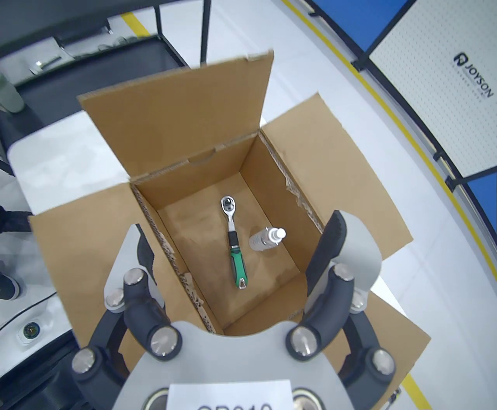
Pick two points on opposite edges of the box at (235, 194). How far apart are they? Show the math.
Real span: about 47.9 cm
Edges: (41, 250), (364, 158)
Span in the image = sqrt((364 - 41)^2 + (250 - 158)^2) = 336 px
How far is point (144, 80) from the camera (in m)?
0.18
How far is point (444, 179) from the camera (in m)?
1.75
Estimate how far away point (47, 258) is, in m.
0.20
